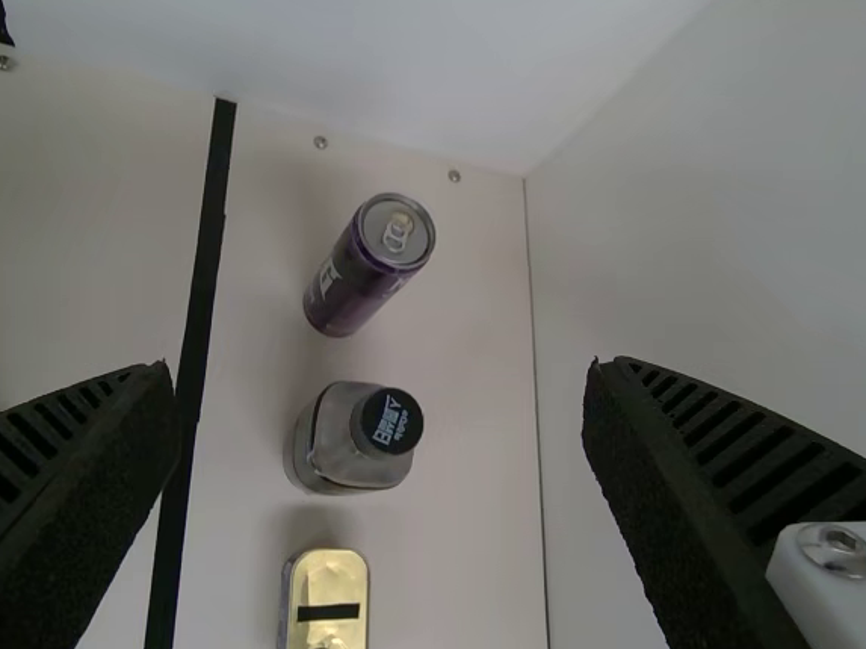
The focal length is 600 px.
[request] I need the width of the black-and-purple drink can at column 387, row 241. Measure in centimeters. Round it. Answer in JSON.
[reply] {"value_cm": 5}
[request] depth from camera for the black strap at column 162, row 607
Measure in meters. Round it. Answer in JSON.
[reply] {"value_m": 0.40}
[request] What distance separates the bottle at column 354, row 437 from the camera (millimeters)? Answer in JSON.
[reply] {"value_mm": 335}
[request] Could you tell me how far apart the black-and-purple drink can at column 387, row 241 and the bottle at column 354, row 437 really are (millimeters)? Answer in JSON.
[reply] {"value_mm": 130}
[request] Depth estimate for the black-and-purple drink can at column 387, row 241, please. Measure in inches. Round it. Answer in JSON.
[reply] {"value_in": 15}
